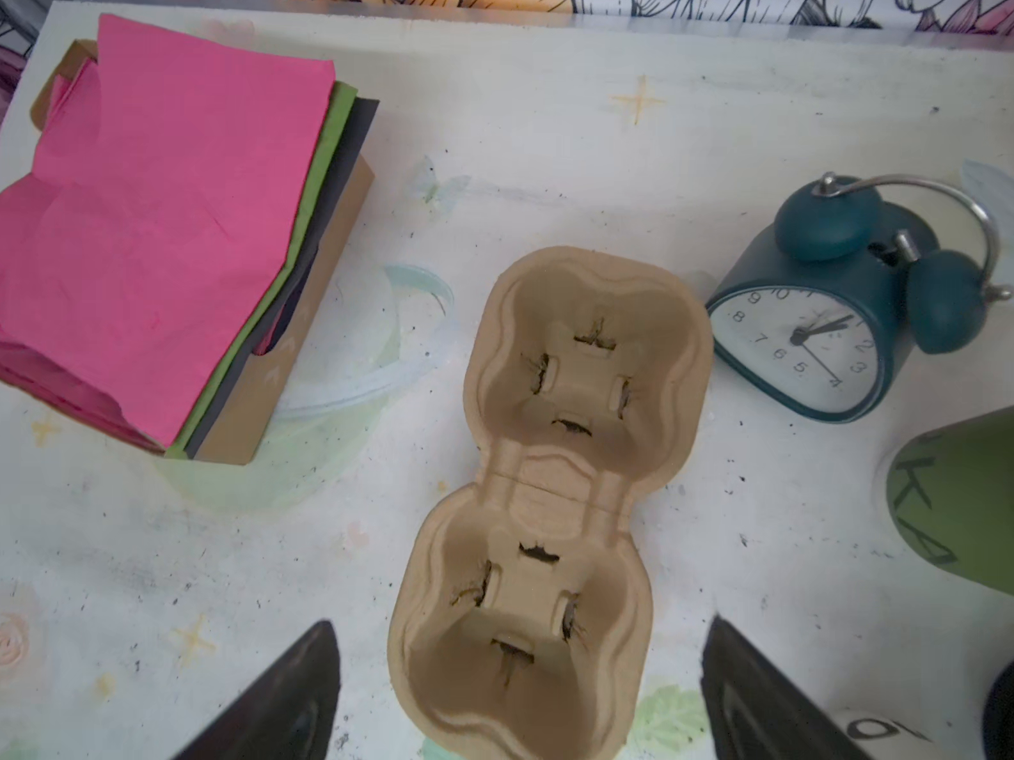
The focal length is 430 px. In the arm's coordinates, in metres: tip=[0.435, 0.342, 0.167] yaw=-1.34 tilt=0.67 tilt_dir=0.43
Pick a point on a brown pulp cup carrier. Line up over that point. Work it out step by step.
Brown pulp cup carrier: at (556, 511)
Spot straight below the gripper: (555, 553)
Error right in the picture ≈ 0.004 m
Error up in the picture ≈ 0.022 m
Picture right, in the arm's axes = (cos(yaw), sin(yaw)) = (cos(-1.34), sin(-1.34)) = (0.229, -0.973)
Picture up, in the arm's axes = (-sin(yaw), cos(yaw)) = (0.973, 0.229)
Move = error right * picture right + error up * picture up = 0.004 * (0.229, -0.973) + 0.022 * (0.973, 0.229) = (0.022, 0.001) m
New position = tip + move = (0.435, 0.342) + (0.022, 0.001) = (0.457, 0.343) m
Length of the move = sqrt(0.022^2 + 0.001^2) = 0.022 m
Already lined up (within 0.02 m)? 0.022 >= 0.02, so no
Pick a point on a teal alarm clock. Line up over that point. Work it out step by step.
Teal alarm clock: at (835, 326)
Spot straight below the gripper: (555, 553)
Error right in the picture ≈ 0.125 m
Error up in the picture ≈ 0.094 m
Picture right, in the arm's axes = (cos(yaw), sin(yaw)) = (cos(-1.34), sin(-1.34)) = (0.229, -0.973)
Picture up, in the arm's axes = (-sin(yaw), cos(yaw)) = (0.973, 0.229)
Move = error right * picture right + error up * picture up = 0.125 * (0.229, -0.973) + 0.094 * (0.973, 0.229) = (0.120, -0.100) m
New position = tip + move = (0.435, 0.342) + (0.120, -0.100) = (0.555, 0.242) m
Length of the move = sqrt(0.120^2 + (-0.100)^2) = 0.156 m
Already lined up (within 0.02 m)? 0.156 >= 0.02, so no
